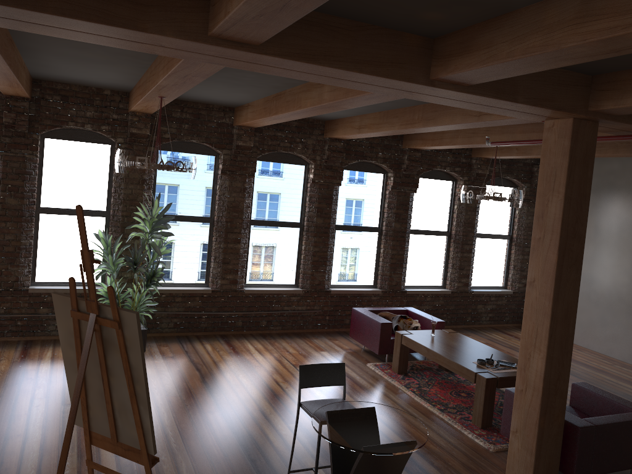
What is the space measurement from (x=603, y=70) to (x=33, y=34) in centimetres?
448

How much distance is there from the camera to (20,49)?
517 centimetres

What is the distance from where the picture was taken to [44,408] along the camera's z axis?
524 cm

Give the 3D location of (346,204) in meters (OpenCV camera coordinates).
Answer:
(0.51, -0.12, 9.15)

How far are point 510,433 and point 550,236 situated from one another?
1.75 metres

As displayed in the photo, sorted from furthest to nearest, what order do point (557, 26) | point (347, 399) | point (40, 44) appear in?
point (347, 399) → point (40, 44) → point (557, 26)

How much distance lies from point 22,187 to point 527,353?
6247 millimetres

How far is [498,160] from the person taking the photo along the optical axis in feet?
33.1

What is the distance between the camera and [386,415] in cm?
356

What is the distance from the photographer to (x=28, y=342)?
7080mm

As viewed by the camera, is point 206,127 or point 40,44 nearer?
point 40,44

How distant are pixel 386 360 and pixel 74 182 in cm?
493

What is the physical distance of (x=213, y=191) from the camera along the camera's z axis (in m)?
8.22

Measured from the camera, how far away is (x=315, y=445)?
4.99 meters

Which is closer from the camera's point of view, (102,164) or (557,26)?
(557,26)

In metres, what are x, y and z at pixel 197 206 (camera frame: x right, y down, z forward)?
(-1.76, -0.08, 8.16)

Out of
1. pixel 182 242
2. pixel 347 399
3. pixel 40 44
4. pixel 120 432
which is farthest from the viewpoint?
pixel 182 242

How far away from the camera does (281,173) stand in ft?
28.4

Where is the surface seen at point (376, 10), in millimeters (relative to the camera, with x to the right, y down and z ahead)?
(344, -1148, 3124)

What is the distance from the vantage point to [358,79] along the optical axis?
3575mm

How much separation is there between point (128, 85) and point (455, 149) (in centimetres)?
561

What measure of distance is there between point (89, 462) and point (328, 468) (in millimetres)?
1944

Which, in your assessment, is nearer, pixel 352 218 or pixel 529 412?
pixel 529 412
